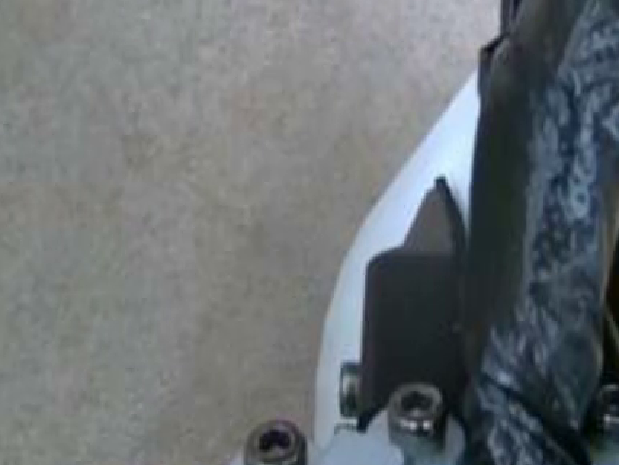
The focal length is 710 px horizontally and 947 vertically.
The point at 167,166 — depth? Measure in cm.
It's roughly 45.2cm from the lens.
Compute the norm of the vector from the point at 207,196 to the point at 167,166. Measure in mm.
Around 27mm.
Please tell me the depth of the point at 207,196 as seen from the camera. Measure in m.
Maybe 0.454m.
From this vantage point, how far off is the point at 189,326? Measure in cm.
About 42.9cm.
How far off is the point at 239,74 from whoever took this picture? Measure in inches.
The point at 239,74 sits about 19.1in away.
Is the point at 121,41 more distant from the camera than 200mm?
Yep.
